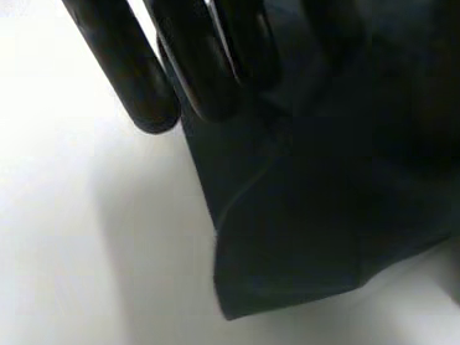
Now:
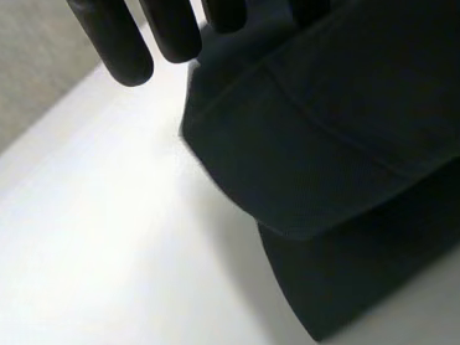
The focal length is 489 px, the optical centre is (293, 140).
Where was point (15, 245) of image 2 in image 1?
out of view
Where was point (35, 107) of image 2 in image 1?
out of view
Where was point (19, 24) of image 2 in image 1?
out of view
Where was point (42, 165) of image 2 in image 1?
out of view
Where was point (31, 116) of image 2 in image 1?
out of view
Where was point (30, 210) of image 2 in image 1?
out of view
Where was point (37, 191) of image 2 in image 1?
out of view
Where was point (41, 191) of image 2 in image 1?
out of view
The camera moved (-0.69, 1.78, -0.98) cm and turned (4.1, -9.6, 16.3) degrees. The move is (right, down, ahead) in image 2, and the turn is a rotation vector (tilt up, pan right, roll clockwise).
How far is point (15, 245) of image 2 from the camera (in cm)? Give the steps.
Same point in image 1: out of view, so can't triangulate
Estimated depth: about 32.4 cm
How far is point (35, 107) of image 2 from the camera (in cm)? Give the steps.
Same point in image 1: out of view, so can't triangulate
Estimated depth: about 57.0 cm
